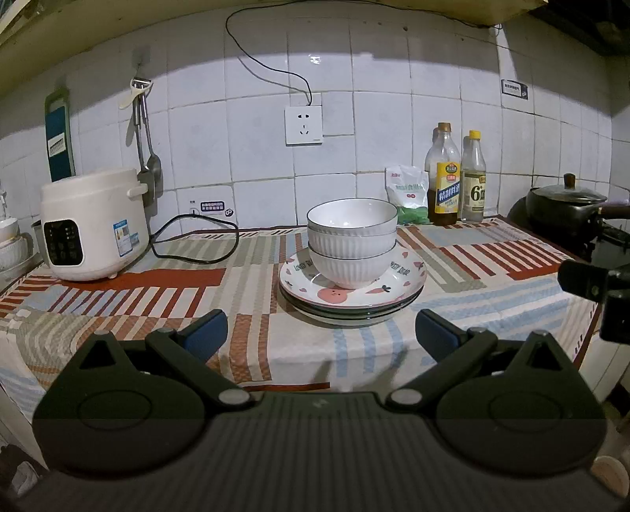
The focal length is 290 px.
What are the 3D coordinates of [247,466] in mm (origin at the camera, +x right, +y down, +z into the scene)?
(-12, 38, 38)

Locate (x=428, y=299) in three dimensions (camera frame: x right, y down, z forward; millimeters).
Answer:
(158, 81, 393)

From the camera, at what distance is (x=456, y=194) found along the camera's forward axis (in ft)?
2.256

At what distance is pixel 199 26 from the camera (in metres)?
0.536

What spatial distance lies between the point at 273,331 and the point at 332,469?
32.6cm

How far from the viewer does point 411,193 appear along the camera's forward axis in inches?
27.77

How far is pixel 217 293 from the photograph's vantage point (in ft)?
1.454

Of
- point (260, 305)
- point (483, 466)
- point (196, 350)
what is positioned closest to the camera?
point (483, 466)

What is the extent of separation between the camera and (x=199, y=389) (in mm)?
62

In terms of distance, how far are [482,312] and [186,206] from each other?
685 millimetres

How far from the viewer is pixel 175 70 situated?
1.873ft

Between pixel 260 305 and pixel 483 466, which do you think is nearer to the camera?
pixel 483 466

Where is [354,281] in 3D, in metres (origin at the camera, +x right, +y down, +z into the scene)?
(0.047, 0.048, 0.368)

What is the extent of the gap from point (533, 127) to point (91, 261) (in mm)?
1221

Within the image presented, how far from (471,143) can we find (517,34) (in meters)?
0.474

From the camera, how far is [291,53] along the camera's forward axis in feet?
1.943

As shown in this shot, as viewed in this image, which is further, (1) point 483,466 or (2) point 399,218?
(2) point 399,218

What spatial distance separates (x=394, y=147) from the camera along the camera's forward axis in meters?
0.697

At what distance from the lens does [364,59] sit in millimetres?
611

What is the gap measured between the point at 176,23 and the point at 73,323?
710mm

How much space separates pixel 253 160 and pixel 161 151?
0.245 metres

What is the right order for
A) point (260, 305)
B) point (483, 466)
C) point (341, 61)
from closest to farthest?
1. point (483, 466)
2. point (260, 305)
3. point (341, 61)

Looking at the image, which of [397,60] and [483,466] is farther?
[397,60]
